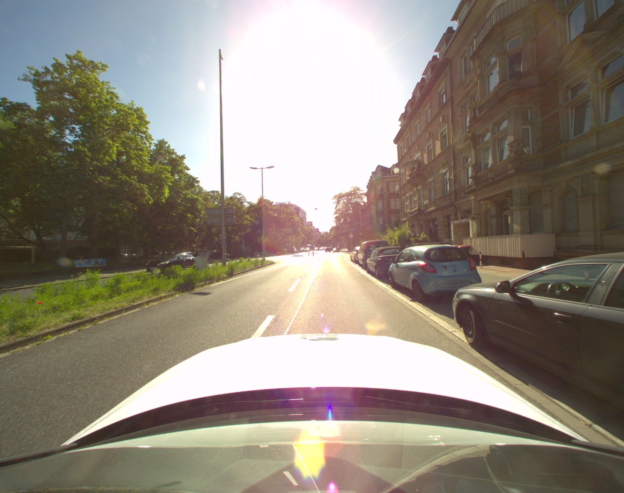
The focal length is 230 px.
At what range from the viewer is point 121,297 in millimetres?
6364

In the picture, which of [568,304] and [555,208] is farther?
[555,208]

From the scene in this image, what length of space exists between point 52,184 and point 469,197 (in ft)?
92.3

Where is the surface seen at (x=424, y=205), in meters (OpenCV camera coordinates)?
(11.18, -4.03, 24.17)

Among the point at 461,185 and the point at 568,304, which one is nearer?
the point at 568,304

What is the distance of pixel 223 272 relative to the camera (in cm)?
1125

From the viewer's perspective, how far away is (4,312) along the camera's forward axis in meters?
4.75

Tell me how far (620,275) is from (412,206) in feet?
91.9

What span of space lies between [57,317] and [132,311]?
130 cm

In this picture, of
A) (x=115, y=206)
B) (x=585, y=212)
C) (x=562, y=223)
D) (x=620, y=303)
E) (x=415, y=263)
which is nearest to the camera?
(x=620, y=303)

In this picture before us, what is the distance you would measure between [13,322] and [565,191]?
17.5 meters

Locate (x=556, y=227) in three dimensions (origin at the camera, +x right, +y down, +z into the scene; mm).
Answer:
(10535, -749, 10248)

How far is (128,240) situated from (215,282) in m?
26.3

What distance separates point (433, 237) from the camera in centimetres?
2201

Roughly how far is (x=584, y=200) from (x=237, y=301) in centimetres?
1314

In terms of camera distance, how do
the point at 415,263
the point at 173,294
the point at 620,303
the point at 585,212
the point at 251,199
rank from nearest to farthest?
the point at 620,303, the point at 415,263, the point at 173,294, the point at 585,212, the point at 251,199

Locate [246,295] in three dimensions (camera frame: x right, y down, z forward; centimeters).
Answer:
(-228, 161, 764)

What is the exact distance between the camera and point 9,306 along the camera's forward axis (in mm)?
4802

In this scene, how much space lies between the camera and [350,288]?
866 centimetres

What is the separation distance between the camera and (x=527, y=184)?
10567 millimetres

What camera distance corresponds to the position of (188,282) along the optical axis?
337 inches

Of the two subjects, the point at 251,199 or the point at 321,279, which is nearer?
the point at 321,279

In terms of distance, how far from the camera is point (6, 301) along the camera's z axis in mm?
5551
